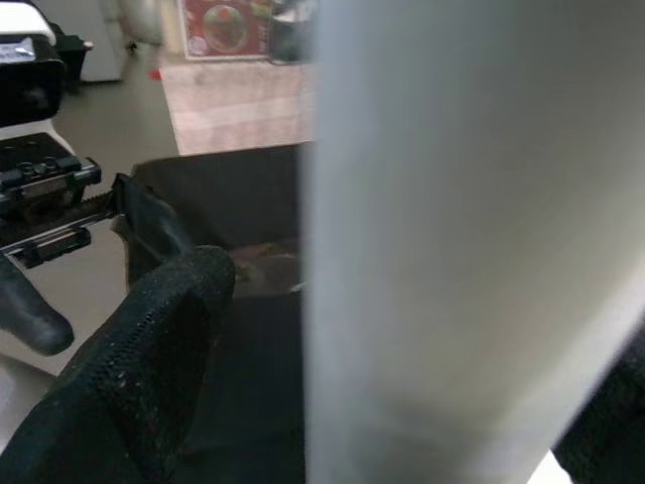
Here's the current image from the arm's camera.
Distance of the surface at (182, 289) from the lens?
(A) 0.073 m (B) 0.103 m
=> (A) 0.073 m
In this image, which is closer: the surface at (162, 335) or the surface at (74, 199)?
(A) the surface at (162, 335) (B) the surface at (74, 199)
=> (A) the surface at (162, 335)
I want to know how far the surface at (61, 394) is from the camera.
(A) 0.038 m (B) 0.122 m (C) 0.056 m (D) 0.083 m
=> (C) 0.056 m
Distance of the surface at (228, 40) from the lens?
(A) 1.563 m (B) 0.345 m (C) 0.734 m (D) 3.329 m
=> (C) 0.734 m
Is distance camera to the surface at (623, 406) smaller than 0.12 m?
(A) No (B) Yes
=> (B) Yes
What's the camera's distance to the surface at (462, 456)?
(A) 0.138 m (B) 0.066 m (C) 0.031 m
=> (B) 0.066 m
